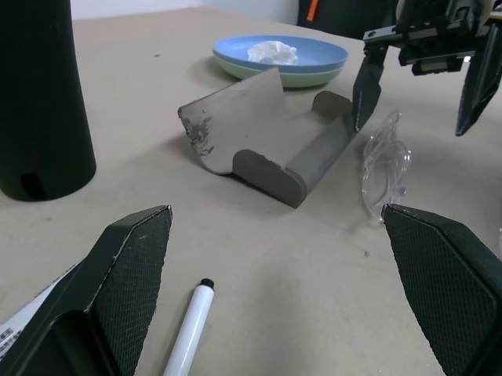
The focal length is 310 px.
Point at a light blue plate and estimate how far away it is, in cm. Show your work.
Location: (319, 56)
Edges: (214, 47), (345, 59)
Size in pixels = √((345 - 214)² + (59 - 47)²) = 132 px
Actual size ≈ 17.6 cm
Depth = focal length × actual size / size in pixels = 310 × 17.6 / 132 = 41.3 cm
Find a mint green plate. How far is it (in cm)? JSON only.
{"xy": [292, 80], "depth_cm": 36.2}
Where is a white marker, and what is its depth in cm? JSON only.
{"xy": [189, 336], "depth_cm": 12.8}
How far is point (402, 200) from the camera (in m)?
0.22
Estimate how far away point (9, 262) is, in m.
0.16
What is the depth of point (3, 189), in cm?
19.2
